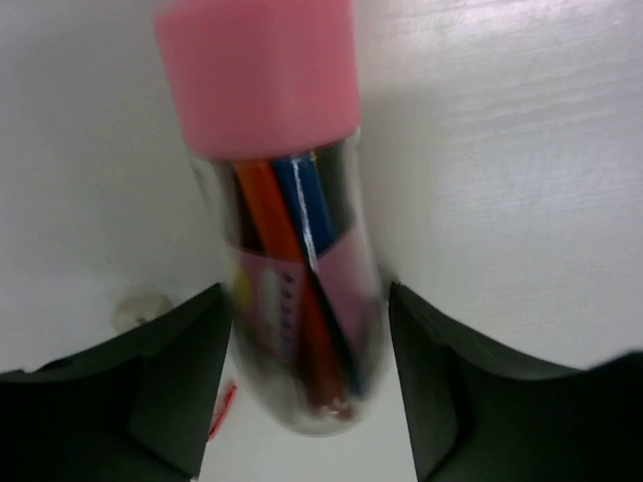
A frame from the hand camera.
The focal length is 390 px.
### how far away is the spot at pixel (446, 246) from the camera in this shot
approximately 13.7 cm

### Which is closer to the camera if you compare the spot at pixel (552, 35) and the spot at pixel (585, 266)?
the spot at pixel (552, 35)

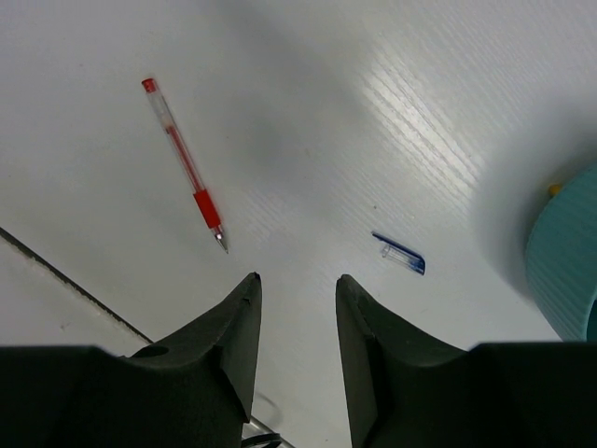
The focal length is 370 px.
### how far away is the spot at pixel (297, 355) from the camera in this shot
approximately 33.2 cm

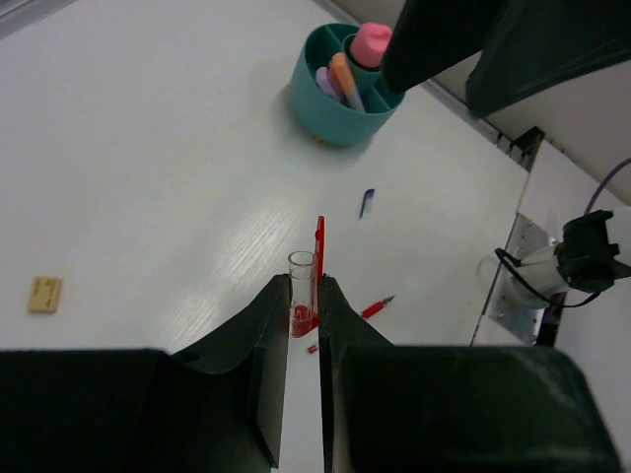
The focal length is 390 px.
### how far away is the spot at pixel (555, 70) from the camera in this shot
approximately 11.6 cm

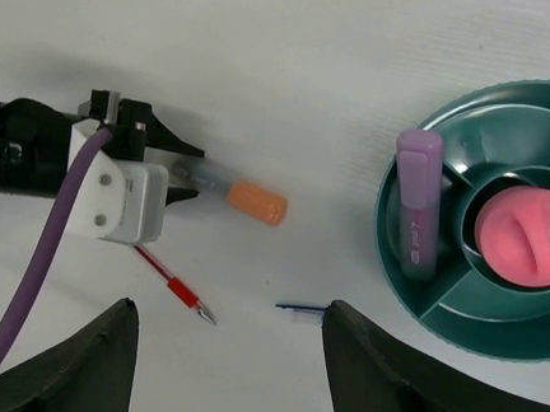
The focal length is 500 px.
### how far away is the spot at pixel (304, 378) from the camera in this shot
approximately 40.5 cm

